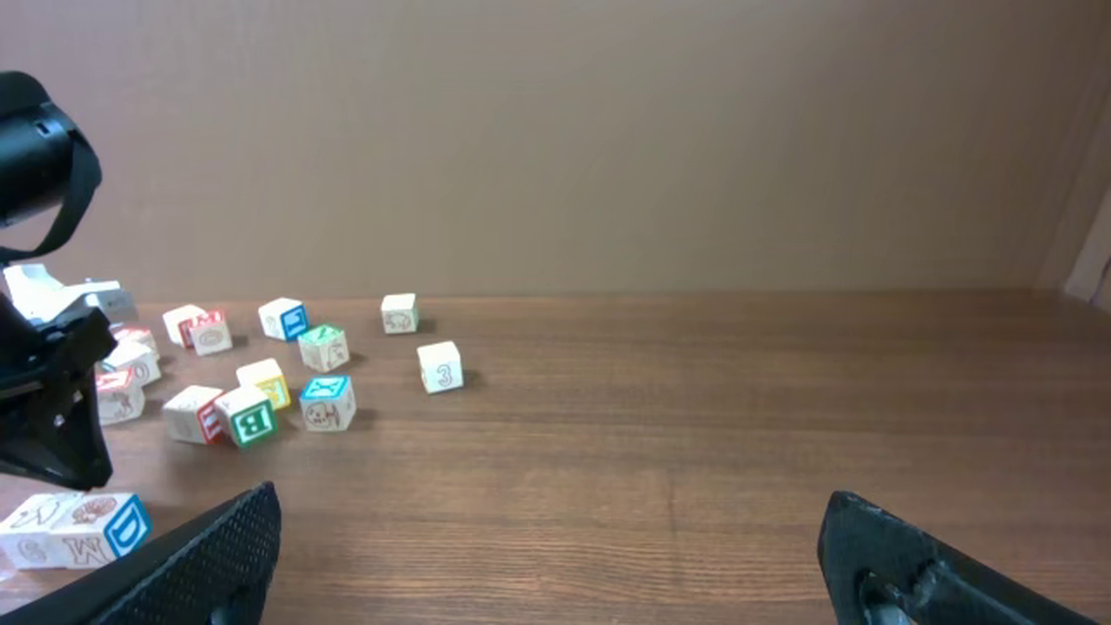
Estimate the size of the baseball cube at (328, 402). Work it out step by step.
Real span ≈ 4.0 cm
Edges: (328, 377), (328, 431)
Span in the image = 431 - 377 = 54 px
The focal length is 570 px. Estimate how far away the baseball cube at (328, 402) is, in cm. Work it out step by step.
Depth = focal length · real span / span in the image = 570 · 4.0 / 54 = 42.2 cm
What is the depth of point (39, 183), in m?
0.29
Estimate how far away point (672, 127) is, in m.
0.56
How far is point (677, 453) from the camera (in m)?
0.39
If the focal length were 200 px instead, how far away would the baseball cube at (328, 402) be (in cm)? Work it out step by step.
Depth = focal length · real span / span in the image = 200 · 4.0 / 54 = 14.8 cm
